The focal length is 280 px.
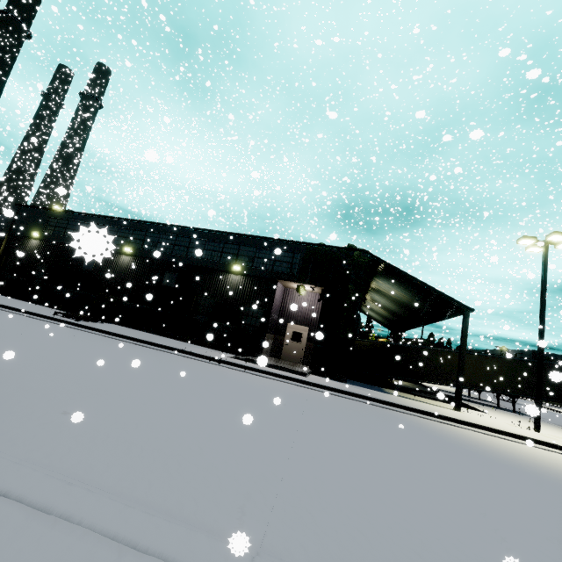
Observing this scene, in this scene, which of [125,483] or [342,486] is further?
[342,486]

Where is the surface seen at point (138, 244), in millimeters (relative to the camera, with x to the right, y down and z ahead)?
(-10847, -2770, 21359)

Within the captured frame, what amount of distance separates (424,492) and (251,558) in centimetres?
402

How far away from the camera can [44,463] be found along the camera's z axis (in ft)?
11.1

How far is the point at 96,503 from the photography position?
2477 millimetres

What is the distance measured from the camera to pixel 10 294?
22.8 metres

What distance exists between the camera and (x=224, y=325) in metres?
18.2

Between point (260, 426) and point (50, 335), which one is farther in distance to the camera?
point (50, 335)

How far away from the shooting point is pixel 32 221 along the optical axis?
2411cm

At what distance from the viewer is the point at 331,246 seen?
1773cm

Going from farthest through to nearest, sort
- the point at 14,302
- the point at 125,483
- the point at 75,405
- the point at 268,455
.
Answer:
the point at 14,302 → the point at 75,405 → the point at 268,455 → the point at 125,483

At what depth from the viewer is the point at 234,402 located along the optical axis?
25.7 feet

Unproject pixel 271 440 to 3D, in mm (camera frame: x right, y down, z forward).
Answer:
(-186, 3217, 5672)

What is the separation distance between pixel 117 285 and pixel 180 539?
71.1 feet

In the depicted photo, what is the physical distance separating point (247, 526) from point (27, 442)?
10.2ft

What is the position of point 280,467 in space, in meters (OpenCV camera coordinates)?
(-0.01, 3.06, 4.60)

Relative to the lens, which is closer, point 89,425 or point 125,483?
point 125,483

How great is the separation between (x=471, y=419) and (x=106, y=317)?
22.5 metres

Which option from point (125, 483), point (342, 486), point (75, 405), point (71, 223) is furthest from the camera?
point (71, 223)

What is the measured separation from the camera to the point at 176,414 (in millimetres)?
5984

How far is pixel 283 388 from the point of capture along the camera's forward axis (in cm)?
1152

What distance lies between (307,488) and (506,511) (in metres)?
3.68

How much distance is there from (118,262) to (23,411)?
18.8 metres
